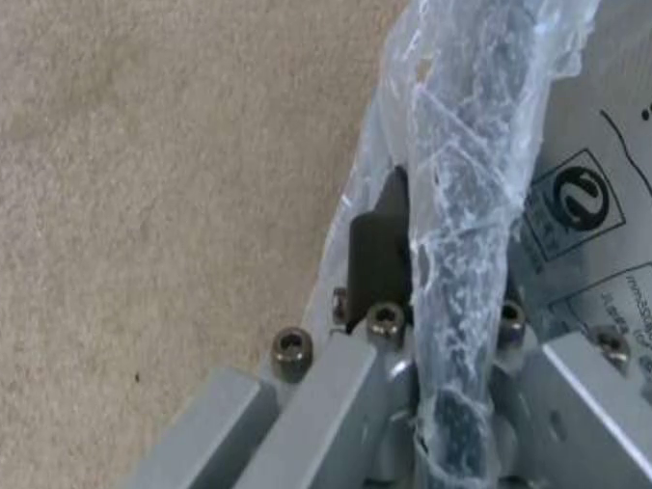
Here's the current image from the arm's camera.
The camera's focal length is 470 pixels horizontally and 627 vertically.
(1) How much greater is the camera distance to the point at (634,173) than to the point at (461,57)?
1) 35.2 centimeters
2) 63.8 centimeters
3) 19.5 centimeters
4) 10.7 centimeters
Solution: 4
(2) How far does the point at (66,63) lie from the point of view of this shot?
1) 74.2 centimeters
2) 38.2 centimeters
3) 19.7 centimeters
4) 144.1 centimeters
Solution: 2
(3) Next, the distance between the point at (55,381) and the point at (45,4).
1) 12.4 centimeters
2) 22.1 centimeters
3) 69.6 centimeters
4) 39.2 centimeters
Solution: 2
